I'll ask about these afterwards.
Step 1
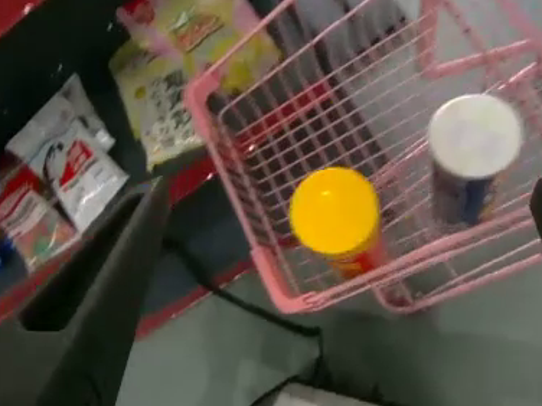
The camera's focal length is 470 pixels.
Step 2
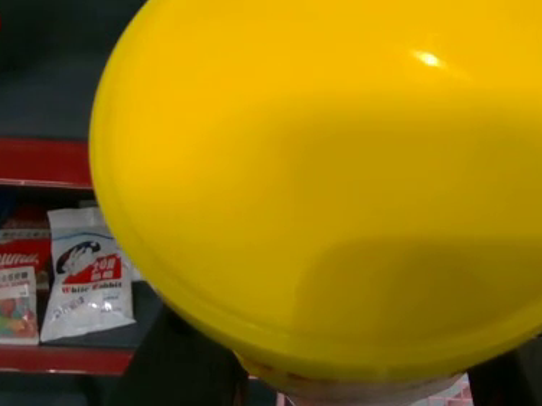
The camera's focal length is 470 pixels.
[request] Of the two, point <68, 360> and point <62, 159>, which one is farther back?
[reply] point <68, 360>
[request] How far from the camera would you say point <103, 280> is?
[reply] 758 millimeters
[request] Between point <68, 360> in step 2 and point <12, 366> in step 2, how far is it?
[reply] 89 millimeters
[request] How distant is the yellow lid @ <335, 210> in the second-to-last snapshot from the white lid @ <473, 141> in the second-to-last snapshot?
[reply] 116 millimeters
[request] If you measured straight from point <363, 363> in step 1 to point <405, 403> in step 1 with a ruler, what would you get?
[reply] 121 millimeters
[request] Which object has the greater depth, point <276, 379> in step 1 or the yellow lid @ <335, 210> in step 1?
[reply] point <276, 379> in step 1
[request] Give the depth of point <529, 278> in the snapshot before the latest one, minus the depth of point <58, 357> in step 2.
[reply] 198 millimeters
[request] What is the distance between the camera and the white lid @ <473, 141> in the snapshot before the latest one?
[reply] 343 millimeters
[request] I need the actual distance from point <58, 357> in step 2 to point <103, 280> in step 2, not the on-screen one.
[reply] 129 millimeters
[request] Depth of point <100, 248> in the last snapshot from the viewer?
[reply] 784 millimeters
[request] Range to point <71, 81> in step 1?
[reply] 915 millimeters
